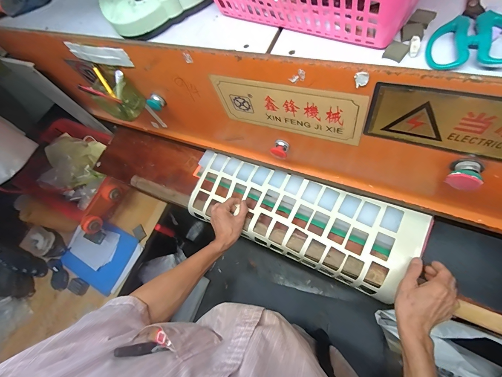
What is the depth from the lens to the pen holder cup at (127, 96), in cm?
60.9
